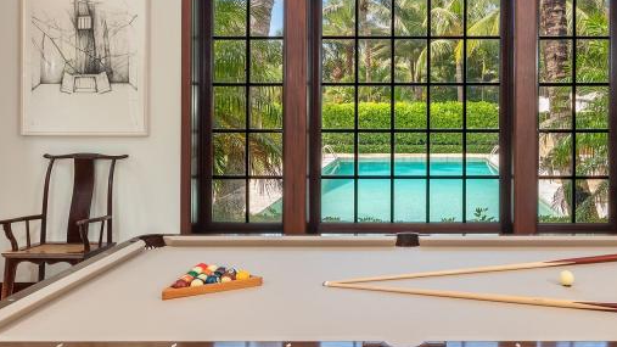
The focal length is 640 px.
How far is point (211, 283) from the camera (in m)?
2.121
